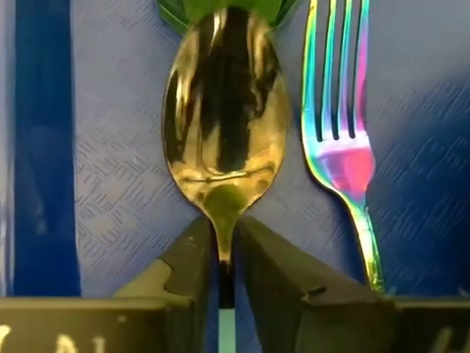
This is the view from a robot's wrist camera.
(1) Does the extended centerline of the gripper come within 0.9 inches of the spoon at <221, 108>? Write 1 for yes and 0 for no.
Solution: 0
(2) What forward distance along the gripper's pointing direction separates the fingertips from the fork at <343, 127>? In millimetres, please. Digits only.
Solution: 10
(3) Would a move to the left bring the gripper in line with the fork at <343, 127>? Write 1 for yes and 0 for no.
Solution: 0
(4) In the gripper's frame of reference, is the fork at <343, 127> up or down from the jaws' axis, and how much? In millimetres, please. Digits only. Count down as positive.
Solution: -35
